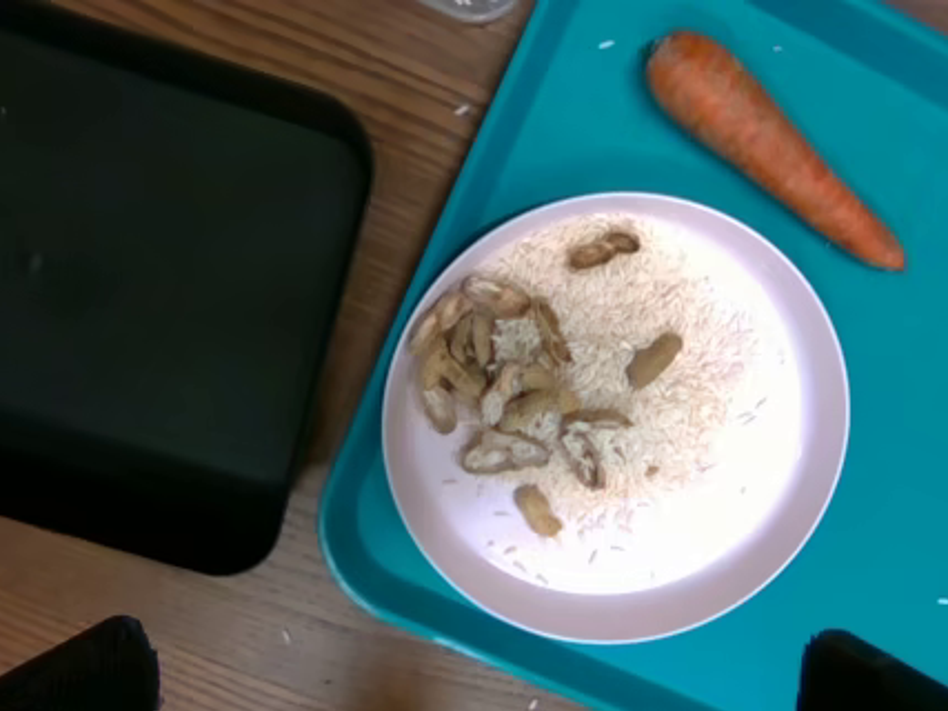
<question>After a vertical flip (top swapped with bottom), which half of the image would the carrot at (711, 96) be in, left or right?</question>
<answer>right</answer>
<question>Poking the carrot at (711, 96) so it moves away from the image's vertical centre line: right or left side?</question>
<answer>left</answer>
